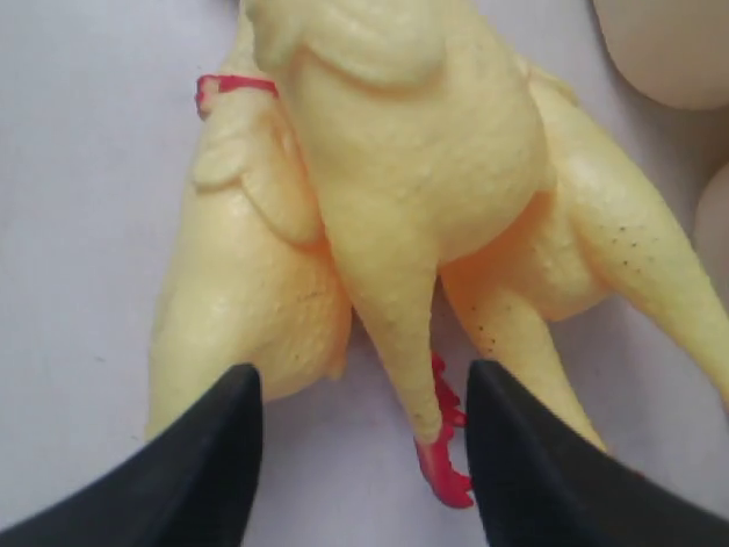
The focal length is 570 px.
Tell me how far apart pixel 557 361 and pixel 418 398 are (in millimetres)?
68

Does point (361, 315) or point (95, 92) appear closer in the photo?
point (361, 315)

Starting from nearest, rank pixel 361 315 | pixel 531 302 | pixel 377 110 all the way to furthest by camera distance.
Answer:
pixel 377 110
pixel 361 315
pixel 531 302

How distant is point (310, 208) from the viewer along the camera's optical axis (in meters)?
0.198

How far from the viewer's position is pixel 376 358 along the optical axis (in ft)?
0.893

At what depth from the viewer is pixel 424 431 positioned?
0.202 metres

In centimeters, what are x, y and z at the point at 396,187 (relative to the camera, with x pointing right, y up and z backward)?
(0.9, 2.3, -15.5)

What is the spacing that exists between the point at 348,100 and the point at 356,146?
12mm

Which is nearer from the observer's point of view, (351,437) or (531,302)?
(531,302)

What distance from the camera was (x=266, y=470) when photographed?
26.8 cm

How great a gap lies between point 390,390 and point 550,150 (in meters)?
0.131

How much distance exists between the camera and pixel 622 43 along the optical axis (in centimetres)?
26.4

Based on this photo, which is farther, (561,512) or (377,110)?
(377,110)

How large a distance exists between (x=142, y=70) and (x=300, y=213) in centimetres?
13.6

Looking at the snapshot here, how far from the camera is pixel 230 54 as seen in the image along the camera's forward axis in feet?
0.700

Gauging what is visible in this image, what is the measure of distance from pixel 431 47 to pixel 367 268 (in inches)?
2.42

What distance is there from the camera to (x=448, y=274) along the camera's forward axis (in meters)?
0.236

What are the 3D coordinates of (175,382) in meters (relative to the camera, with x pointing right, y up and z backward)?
(-0.061, -0.035, -0.188)

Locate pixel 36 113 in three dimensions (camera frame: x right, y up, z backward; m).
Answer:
(-0.153, 0.075, -0.267)

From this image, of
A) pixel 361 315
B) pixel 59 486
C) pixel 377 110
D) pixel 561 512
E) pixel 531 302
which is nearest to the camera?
pixel 561 512

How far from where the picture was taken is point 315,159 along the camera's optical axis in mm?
160

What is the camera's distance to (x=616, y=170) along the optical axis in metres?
0.202

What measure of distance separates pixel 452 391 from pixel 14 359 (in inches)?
7.92
